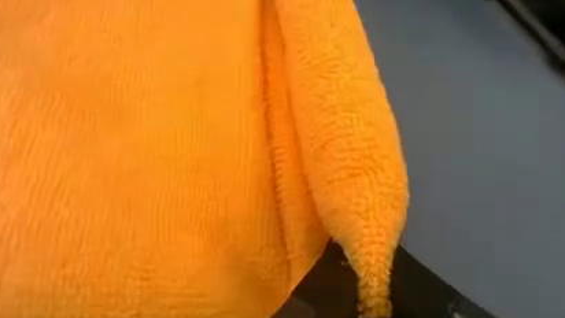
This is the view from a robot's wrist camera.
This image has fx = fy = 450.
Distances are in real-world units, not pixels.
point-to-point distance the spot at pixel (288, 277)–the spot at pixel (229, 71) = 7.0 cm.
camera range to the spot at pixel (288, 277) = 11.8 cm.
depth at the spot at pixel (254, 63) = 15.0 cm.
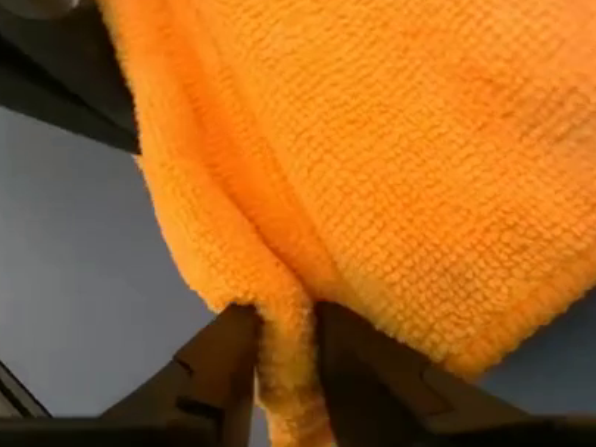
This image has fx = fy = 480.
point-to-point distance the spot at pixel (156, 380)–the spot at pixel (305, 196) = 6.1 cm.
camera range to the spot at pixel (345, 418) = 9.3 cm.
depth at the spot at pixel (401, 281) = 10.7 cm.
